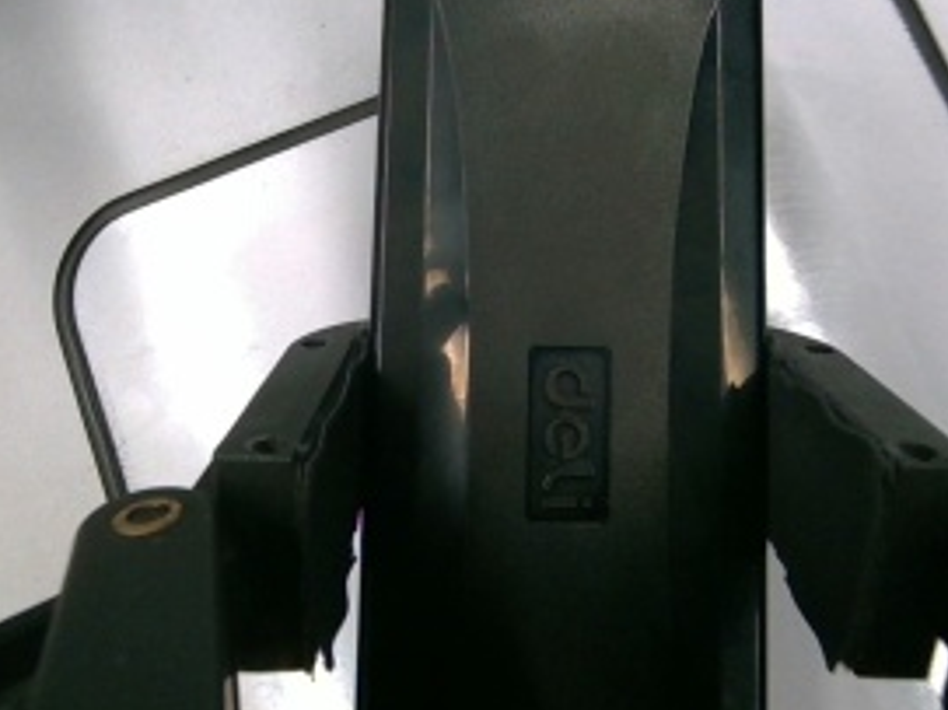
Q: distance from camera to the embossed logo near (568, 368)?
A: 7.9 cm
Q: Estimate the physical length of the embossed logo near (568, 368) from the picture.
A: 1.8 cm
